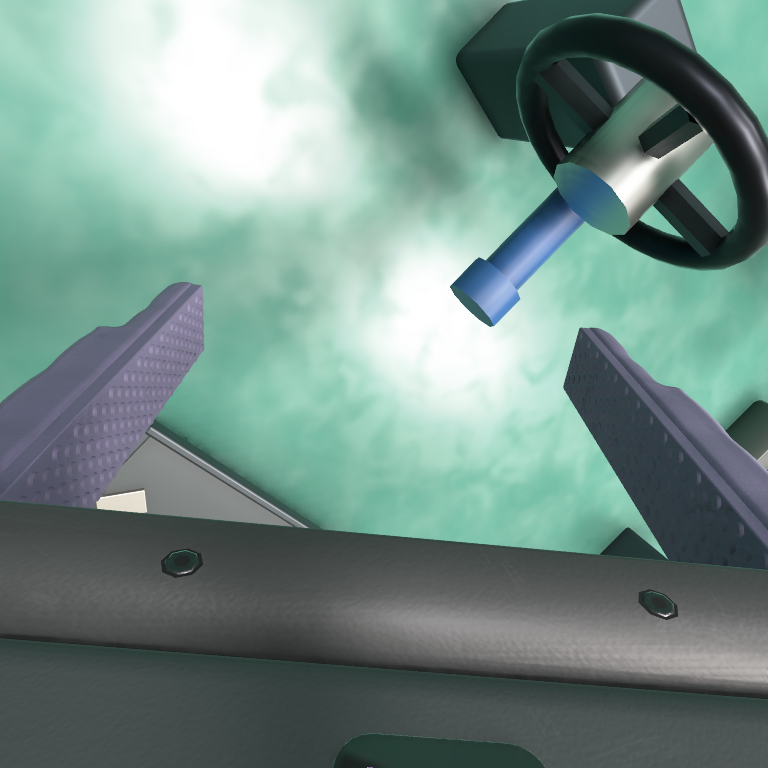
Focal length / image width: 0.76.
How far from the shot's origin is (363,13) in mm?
288

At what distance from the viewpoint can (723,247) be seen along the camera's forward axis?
0.697 feet

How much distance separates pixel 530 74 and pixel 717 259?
0.097 m

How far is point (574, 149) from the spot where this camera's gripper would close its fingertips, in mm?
98

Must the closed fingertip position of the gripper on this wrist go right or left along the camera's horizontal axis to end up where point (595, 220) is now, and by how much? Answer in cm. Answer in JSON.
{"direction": "right", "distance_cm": 8.0}

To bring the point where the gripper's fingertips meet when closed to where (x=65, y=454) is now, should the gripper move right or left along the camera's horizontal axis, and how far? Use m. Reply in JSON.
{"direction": "left", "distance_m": 0.063}

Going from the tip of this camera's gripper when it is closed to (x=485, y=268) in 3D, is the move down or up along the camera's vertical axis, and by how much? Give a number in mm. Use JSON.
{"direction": "up", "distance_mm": 34}

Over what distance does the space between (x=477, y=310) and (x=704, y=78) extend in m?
0.125

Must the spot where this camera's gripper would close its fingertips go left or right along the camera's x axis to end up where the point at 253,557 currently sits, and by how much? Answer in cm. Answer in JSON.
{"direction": "left", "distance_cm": 1.8}

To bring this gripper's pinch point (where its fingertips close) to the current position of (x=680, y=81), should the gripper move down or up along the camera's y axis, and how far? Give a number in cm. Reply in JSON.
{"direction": "up", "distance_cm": 6.9}

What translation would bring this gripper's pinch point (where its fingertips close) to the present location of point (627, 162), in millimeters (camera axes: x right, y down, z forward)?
(81, -60, -5)

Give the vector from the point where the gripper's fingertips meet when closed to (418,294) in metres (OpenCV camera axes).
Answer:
(0.019, -0.039, 0.160)

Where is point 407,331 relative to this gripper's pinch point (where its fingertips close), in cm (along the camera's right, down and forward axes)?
(1.3, -1.7, 16.8)

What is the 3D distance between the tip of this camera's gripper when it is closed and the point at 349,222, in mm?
144

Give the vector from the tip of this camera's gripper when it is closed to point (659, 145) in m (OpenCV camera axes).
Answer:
(0.088, -0.062, -0.014)

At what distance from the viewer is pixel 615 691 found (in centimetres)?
6.2

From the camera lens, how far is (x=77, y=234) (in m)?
0.278

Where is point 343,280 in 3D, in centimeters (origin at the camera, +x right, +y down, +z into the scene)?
(-2.3, -6.0, 34.3)

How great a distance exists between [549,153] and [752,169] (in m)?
0.099

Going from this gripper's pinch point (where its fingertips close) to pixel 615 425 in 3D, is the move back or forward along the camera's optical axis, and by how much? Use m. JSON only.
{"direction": "back", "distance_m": 0.038}
